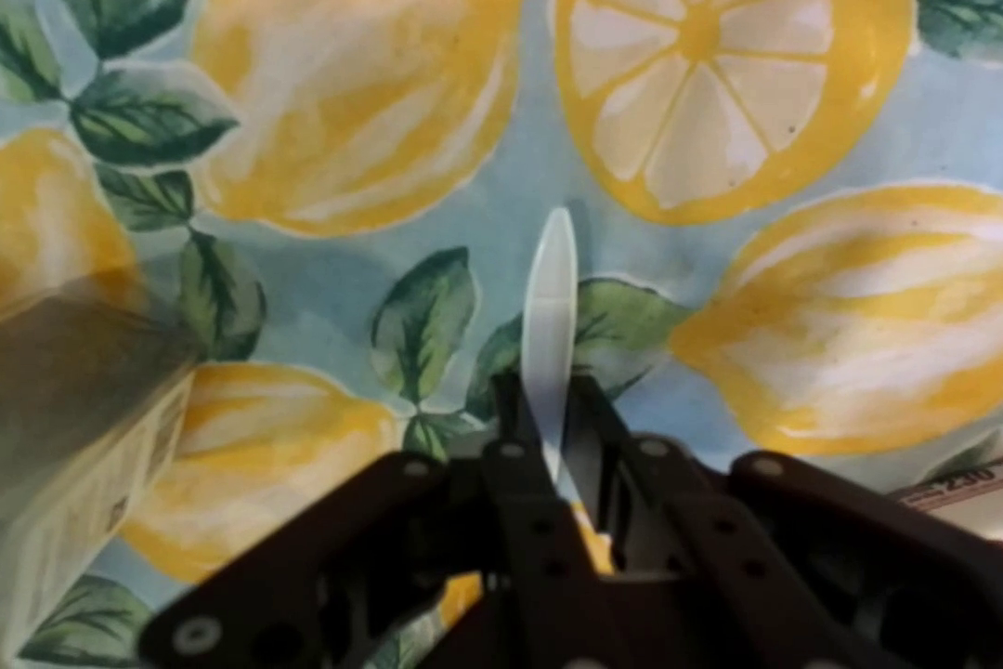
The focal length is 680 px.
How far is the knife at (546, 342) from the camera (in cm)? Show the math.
Actual size ≈ 1.2 cm
Edges: (521, 340), (573, 345)
Apparent size = √((573 − 521)² + (345 − 340)²) = 52 px
Distance from the camera = focal length × actual size / apparent size = 680 × 1.2 / 52 = 15.7 cm
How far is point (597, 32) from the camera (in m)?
0.144
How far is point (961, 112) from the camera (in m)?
0.145
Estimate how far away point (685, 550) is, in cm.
9.4
